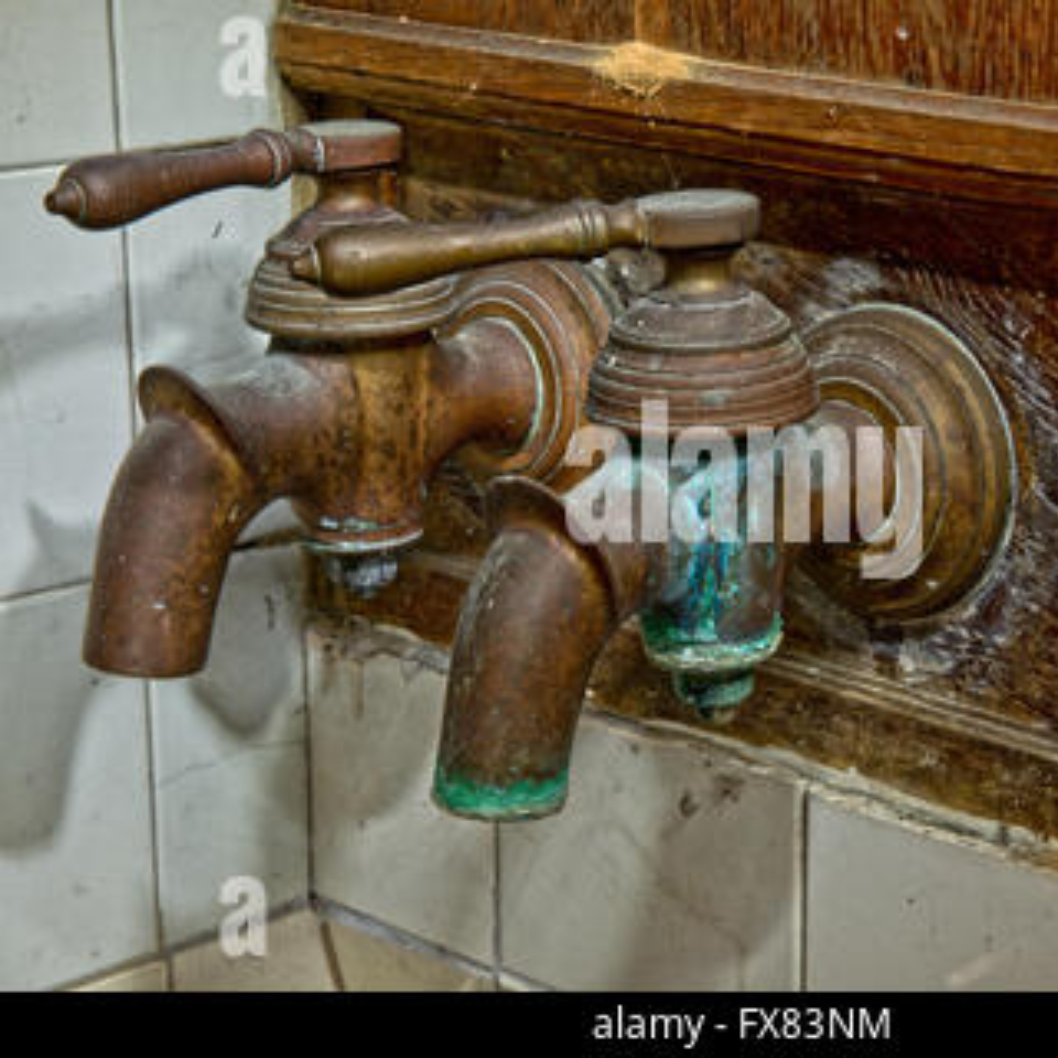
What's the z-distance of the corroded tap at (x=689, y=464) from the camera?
about 0.806m
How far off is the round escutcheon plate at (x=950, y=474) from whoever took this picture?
about 0.861m
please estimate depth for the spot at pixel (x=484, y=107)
about 0.923m
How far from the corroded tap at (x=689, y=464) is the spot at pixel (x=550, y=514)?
about 0.039m
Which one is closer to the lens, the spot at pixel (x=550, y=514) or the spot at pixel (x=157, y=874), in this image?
the spot at pixel (x=550, y=514)
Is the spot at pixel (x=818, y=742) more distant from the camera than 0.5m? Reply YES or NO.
YES
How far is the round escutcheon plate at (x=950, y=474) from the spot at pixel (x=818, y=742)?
about 0.097m
